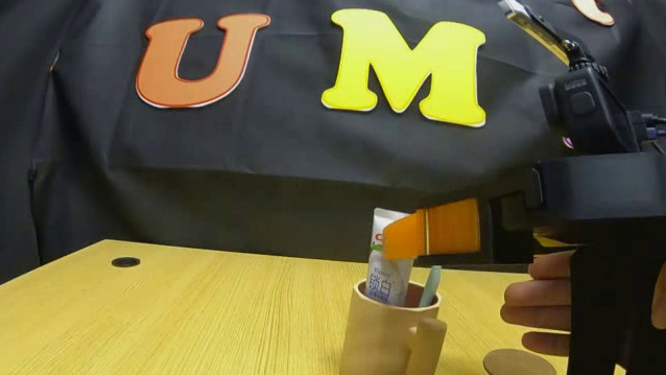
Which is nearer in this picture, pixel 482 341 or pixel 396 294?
pixel 396 294

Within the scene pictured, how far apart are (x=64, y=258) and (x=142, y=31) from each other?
59.1 cm

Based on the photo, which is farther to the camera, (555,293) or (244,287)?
(244,287)

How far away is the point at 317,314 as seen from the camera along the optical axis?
1.258 feet

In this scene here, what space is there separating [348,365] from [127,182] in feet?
1.981

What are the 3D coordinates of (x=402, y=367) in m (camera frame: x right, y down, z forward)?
(0.054, 0.150, 0.212)

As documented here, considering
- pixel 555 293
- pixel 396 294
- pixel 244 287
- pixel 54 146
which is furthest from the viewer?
pixel 54 146

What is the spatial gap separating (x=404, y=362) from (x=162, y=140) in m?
0.622

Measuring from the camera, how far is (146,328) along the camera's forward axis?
282 millimetres

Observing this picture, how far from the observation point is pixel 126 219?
614 millimetres

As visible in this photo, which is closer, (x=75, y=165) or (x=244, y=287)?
(x=244, y=287)

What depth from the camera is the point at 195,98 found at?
623mm

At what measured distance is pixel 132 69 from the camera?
0.611 meters

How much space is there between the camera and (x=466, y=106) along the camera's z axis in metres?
0.640

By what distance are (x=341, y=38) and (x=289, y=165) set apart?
32.9 cm

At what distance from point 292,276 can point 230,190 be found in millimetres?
230

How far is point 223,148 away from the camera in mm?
620

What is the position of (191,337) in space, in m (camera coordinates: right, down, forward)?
(-0.145, 0.165, 0.282)

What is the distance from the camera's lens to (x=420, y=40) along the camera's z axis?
64.6cm

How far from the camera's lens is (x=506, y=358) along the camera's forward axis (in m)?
0.289

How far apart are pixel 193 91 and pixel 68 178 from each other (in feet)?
1.166

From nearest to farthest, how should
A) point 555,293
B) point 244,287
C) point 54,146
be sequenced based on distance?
point 555,293 < point 244,287 < point 54,146

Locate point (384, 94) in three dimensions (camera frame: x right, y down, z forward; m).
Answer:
(0.100, -0.213, 0.636)
